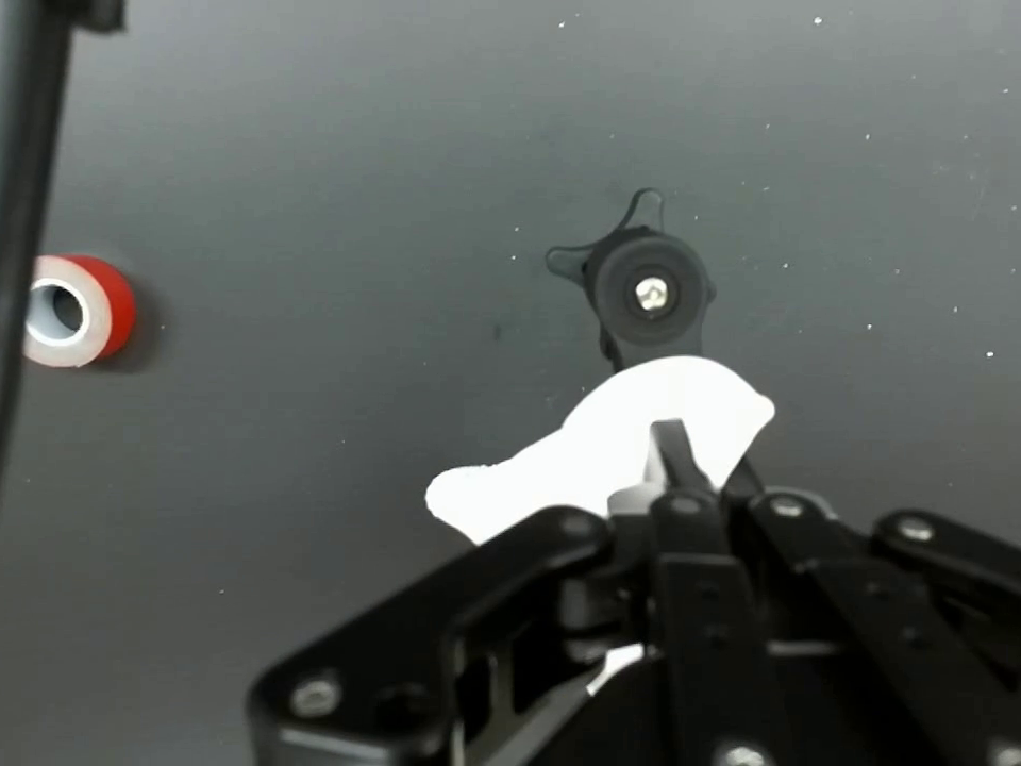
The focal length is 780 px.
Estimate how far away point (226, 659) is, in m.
0.44
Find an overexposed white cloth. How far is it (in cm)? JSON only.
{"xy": [735, 413], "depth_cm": 15.9}
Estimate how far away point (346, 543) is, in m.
0.42
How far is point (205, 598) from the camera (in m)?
0.43
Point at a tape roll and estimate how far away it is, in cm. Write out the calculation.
Position in the image: (78, 333)
Edge pixels: (78, 366), (83, 256)
Apparent size = √((83 - 78)² + (366 - 256)²) = 110 px
Actual size ≈ 5.2 cm
Depth = focal length × actual size / apparent size = 780 × 5.2 / 110 = 36.9 cm
